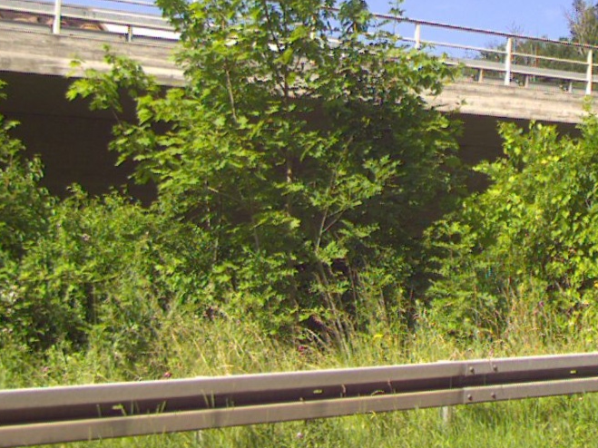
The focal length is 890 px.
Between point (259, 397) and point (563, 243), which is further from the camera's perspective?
point (563, 243)

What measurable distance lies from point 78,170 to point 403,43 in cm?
1102

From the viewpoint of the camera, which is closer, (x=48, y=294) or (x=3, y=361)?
(x=3, y=361)

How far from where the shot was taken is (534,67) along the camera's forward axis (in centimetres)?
2071

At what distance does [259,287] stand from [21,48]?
6920 millimetres

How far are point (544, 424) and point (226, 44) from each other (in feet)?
17.4

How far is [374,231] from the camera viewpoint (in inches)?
439

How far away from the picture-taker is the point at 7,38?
14.2 meters

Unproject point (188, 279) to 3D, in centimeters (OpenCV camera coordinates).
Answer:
(-128, 63, 1043)

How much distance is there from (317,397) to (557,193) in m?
7.54

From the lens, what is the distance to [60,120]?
1843 centimetres

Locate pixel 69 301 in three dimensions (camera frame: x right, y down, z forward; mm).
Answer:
(-2250, 734, 8832)

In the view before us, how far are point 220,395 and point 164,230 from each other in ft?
21.3

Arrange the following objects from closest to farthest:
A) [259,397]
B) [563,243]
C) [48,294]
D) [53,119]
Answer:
[259,397], [48,294], [563,243], [53,119]

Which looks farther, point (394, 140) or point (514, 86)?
point (514, 86)

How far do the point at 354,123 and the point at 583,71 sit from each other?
1083 cm

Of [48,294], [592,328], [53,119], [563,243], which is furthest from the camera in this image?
[53,119]

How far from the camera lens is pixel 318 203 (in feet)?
32.7

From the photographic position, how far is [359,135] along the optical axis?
1129 centimetres

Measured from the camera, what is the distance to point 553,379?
6784 mm

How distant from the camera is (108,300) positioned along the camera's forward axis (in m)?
8.34

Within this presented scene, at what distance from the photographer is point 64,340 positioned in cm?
857

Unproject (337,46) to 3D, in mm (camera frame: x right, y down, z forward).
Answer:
(475, -2083, 10971)
